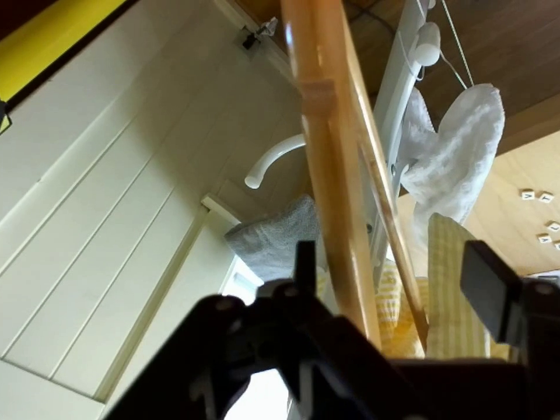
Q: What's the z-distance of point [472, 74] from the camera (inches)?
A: 51.9
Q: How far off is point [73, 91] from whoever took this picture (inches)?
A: 38.1
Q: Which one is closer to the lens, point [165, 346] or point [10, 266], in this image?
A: point [165, 346]
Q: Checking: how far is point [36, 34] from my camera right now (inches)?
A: 28.8
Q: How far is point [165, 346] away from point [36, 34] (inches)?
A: 31.3
